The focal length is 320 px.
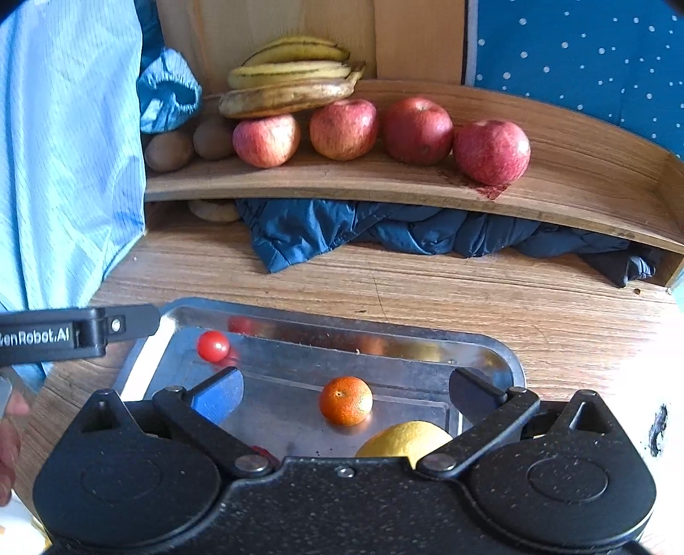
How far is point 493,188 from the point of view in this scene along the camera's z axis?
0.255m

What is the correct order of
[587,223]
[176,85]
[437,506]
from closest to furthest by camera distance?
[437,506] → [587,223] → [176,85]

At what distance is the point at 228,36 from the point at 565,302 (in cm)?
46.1

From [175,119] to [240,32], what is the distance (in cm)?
12.7

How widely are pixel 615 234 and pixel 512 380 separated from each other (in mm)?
190

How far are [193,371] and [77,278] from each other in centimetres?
19.8

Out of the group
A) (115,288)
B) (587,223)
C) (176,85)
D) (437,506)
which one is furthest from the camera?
(115,288)

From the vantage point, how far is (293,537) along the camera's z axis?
0.125 feet

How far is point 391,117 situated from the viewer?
0.257m

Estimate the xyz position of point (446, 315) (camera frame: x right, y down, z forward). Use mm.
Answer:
(81, 17, 254)

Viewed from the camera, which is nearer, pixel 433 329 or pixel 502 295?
pixel 433 329

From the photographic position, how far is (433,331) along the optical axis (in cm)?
22.8

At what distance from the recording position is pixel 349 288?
27.9 cm

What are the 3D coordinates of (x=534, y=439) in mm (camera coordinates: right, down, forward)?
(43, 33, 59)

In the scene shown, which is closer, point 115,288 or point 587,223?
point 587,223

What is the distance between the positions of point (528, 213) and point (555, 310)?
0.091 metres

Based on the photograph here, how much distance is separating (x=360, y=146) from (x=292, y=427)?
9.57 inches

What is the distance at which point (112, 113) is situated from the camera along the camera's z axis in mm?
233

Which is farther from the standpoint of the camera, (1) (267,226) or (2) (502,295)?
(1) (267,226)

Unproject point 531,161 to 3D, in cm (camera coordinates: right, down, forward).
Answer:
(19.9, -14.6, 28.4)

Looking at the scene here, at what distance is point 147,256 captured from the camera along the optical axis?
326 mm

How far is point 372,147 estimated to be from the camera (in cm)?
28.7

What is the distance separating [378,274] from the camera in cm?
28.8
